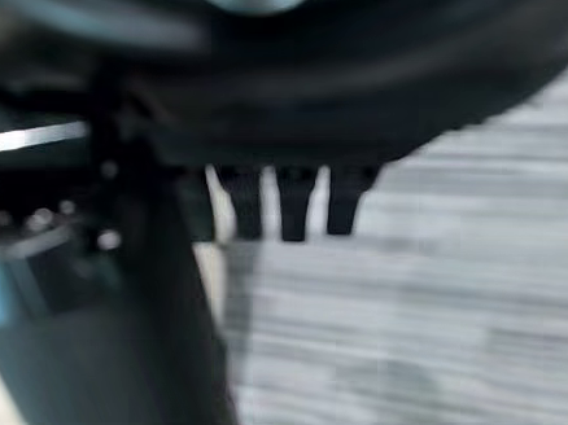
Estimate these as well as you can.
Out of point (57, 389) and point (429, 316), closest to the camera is point (57, 389).
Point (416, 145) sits 7.1cm from the camera.
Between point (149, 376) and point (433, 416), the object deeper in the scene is point (433, 416).
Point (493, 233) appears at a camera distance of 62.1cm.
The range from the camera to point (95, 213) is 6.1cm.
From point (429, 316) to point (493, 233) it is 16.8cm.
